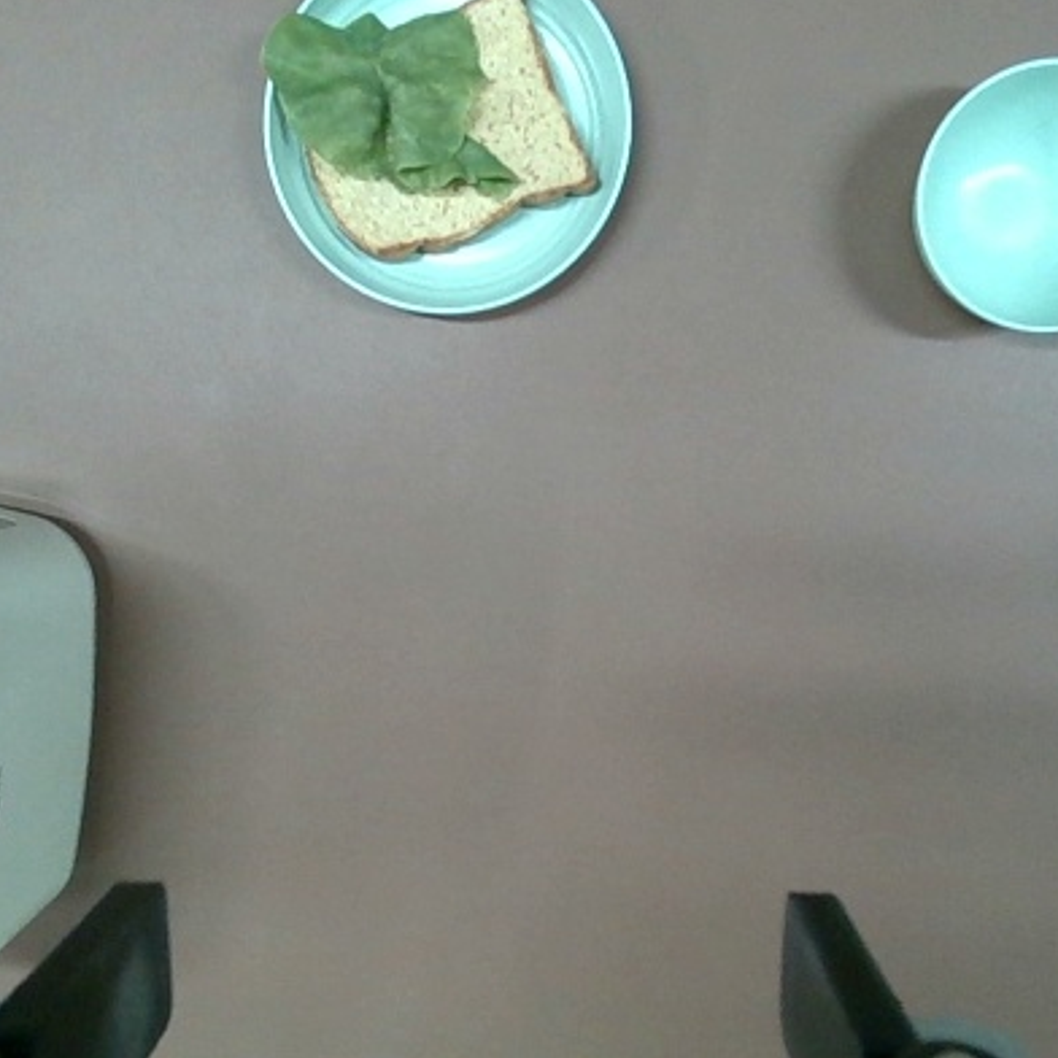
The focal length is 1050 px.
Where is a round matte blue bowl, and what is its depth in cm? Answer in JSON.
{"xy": [1053, 176], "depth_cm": 56.3}
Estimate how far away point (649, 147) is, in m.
0.58
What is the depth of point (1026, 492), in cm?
60.1
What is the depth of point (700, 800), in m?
0.63
